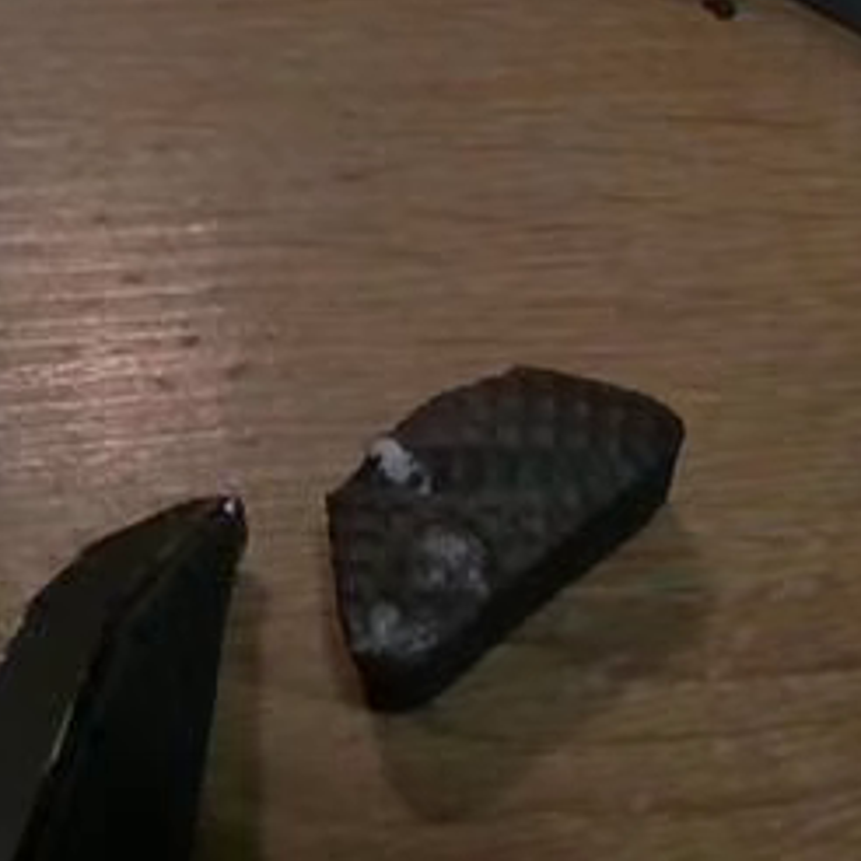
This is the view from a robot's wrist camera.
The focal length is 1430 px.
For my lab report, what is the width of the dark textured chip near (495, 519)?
about 0.7 inches
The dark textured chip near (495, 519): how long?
about 1.1 inches
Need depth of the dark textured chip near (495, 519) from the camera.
about 4.0 inches
